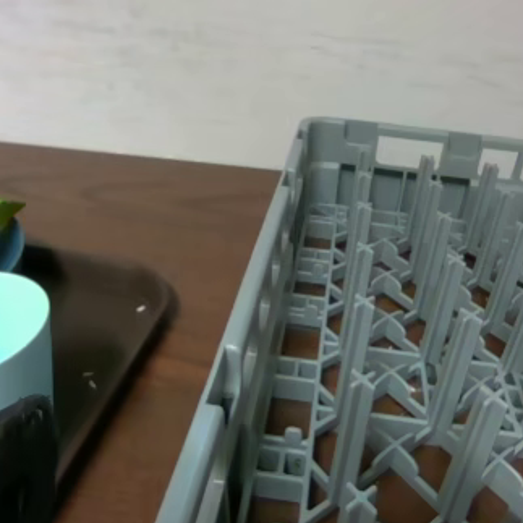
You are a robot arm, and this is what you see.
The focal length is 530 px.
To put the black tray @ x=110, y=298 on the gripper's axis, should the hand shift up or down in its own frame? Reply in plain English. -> Move the gripper down.
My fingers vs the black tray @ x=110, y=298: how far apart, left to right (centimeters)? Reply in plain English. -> Looks like 14.6 cm left.
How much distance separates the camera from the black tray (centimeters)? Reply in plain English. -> 38.7 cm.
